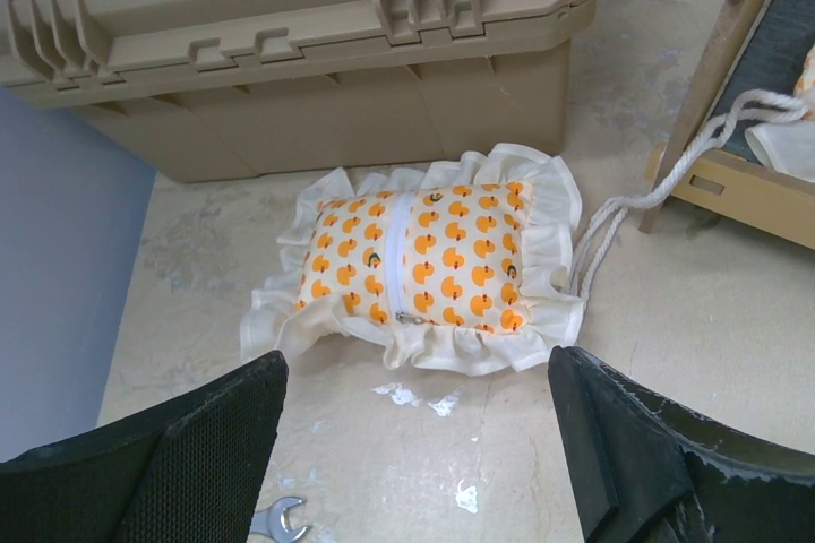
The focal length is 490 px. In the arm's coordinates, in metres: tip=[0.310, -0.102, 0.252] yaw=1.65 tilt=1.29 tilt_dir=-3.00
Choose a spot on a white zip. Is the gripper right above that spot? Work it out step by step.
White zip: at (400, 215)
Spot straight below the gripper: (508, 444)
Error right in the image ~ -0.069 m
Error up in the image ~ 0.164 m
Image right, in the arm's axes = (cos(yaw), sin(yaw)) = (cos(1.65), sin(1.65)) = (-0.079, 0.997)
Image up, in the arm's axes = (-sin(yaw), cos(yaw)) = (-0.997, -0.079)
Move = error right * image right + error up * image up = -0.069 * (-0.079, 0.997) + 0.164 * (-0.997, -0.079) = (-0.158, -0.082) m
Goal = tip + move = (0.310, -0.102) + (-0.158, -0.082) = (0.152, -0.184) m
Distance to move = sqrt((-0.158)**2 + (-0.082)**2) = 0.178 m
Lined up (within 0.02 m)? 0.178 >= 0.02, so no
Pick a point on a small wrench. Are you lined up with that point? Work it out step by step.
Small wrench: at (269, 520)
Spot straight below the gripper: (508, 444)
Error right in the image ~ -0.183 m
Error up in the image ~ -0.053 m
Image right, in the arm's axes = (cos(yaw), sin(yaw)) = (cos(1.65), sin(1.65)) = (-0.079, 0.997)
Image up, in the arm's axes = (-sin(yaw), cos(yaw)) = (-0.997, -0.079)
Move = error right * image right + error up * image up = -0.183 * (-0.079, 0.997) + (-0.053) * (-0.997, -0.079) = (0.067, -0.178) m
Goal = tip + move = (0.310, -0.102) + (0.067, -0.178) = (0.377, -0.280) m
Distance to move = sqrt(0.067**2 + (-0.178)**2) = 0.190 m
Lined up (within 0.02 m)? 0.190 >= 0.02, so no
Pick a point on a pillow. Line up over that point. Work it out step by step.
Pillow: at (426, 257)
Spot straight below the gripper: (508, 444)
Error right in the image ~ -0.047 m
Error up in the image ~ 0.125 m
Image right, in the arm's axes = (cos(yaw), sin(yaw)) = (cos(1.65), sin(1.65)) = (-0.079, 0.997)
Image up, in the arm's axes = (-sin(yaw), cos(yaw)) = (-0.997, -0.079)
Move = error right * image right + error up * image up = -0.047 * (-0.079, 0.997) + 0.125 * (-0.997, -0.079) = (-0.121, -0.057) m
Goal = tip + move = (0.310, -0.102) + (-0.121, -0.057) = (0.189, -0.159) m
Distance to move = sqrt((-0.121)**2 + (-0.057)**2) = 0.134 m
Lined up already (within 0.02 m)? 0.134 >= 0.02, so no
